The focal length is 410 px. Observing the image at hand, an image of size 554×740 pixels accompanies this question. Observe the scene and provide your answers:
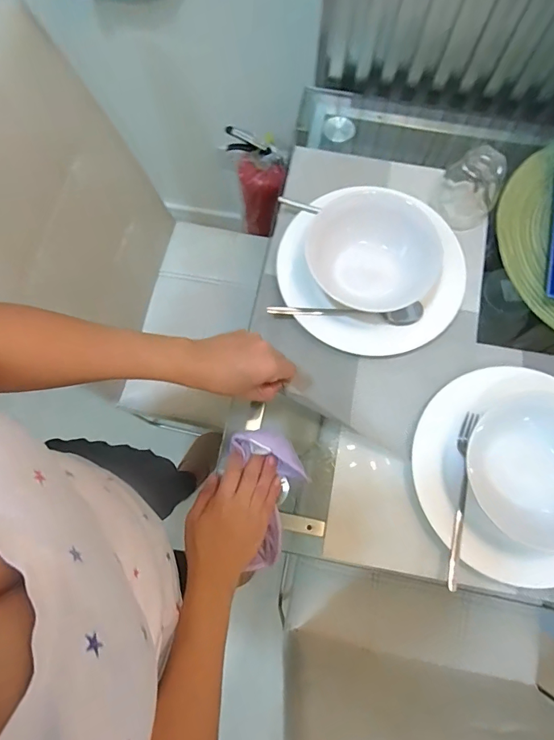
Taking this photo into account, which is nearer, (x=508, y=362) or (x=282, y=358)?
(x=282, y=358)

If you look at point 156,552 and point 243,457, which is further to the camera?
point 243,457

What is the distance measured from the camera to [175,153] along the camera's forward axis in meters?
1.195

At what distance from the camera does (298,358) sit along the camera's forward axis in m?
0.535

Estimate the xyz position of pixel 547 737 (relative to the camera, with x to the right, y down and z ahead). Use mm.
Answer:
(368, 500, 543)

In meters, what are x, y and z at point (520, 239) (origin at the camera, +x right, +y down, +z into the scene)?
(0.341, -0.181, 0.580)

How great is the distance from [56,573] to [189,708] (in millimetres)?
233

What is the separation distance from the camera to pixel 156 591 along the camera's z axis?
343mm

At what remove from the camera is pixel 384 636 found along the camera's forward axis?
2.426 feet

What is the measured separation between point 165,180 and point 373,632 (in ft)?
4.182

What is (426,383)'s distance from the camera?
20.12 inches

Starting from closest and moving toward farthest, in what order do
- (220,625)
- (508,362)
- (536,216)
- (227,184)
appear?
1. (220,625)
2. (508,362)
3. (536,216)
4. (227,184)

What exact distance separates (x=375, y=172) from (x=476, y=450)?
41.5 cm

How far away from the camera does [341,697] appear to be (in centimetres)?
54.1

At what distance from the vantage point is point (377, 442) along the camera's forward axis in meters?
0.504

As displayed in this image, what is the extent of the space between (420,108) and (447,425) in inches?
20.03

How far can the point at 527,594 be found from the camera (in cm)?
46.0

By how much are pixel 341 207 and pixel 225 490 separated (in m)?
0.382

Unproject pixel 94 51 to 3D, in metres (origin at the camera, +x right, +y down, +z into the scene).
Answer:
(-0.400, -0.694, 0.910)

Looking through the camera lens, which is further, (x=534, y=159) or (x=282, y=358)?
(x=534, y=159)

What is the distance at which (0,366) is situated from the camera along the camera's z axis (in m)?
0.330

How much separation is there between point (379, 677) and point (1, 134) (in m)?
0.960

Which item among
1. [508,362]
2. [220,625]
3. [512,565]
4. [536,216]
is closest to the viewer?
[220,625]
